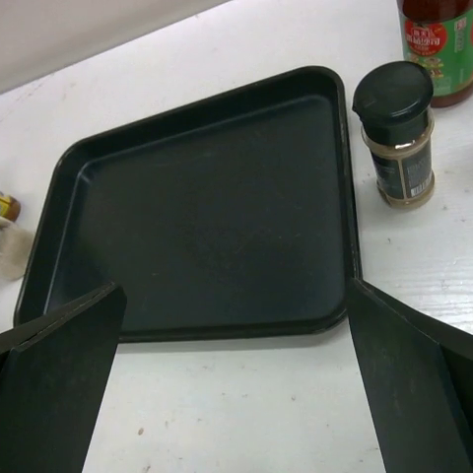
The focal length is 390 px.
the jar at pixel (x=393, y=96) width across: 4 centimeters
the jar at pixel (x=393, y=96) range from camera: 20 centimeters
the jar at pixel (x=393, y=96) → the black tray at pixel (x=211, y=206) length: 20 centimeters
